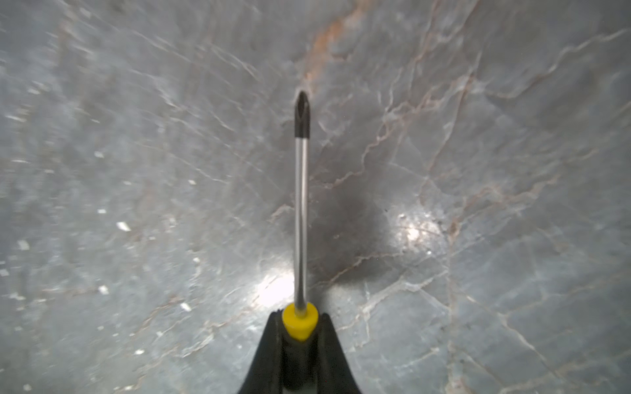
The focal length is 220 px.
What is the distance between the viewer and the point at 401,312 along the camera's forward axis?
10.7 cm

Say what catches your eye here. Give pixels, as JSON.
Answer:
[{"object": "shaft", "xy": [300, 204]}]

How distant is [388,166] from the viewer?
0.09 m

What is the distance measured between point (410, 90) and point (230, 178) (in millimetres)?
84

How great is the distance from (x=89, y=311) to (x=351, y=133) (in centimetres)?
20.1

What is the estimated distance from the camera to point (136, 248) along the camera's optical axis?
128mm

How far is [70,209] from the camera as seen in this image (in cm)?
12.9

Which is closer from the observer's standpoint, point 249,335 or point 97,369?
point 249,335

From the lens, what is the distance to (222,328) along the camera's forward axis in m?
0.13

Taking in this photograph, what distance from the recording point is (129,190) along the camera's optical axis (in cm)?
11.8

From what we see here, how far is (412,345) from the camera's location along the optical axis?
11.1 cm

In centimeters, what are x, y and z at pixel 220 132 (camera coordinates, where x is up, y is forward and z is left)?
(2.7, 10.1, 3.8)

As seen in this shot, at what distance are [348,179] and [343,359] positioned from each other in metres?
0.06

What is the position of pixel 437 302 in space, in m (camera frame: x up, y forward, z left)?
(-0.047, 0.103, -0.063)

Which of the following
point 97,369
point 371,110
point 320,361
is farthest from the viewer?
point 97,369

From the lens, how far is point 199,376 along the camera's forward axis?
0.15 metres

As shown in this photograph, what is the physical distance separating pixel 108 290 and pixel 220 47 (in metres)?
0.15

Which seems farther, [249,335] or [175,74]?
[249,335]
